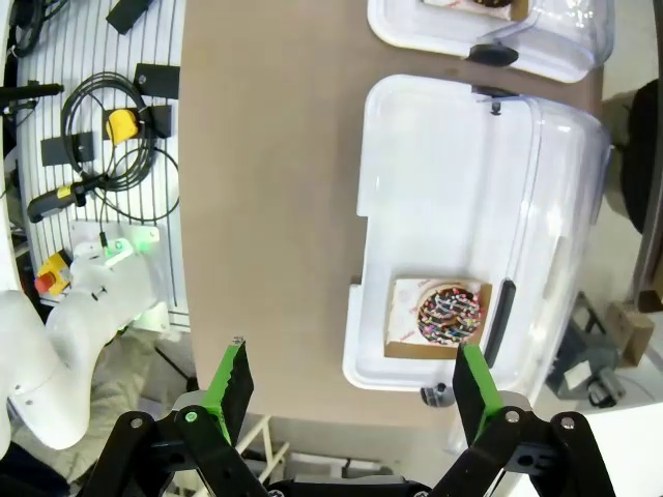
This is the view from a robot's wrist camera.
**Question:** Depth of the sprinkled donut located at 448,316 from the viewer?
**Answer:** It's 50.0 centimetres away.

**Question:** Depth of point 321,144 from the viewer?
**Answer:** It's 46.5 centimetres away.

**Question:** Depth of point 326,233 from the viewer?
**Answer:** It's 50.8 centimetres away.

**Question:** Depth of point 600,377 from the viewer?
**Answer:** It's 114.1 centimetres away.

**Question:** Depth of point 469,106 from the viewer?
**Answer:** It's 42.1 centimetres away.

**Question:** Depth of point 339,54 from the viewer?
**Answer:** It's 42.2 centimetres away.

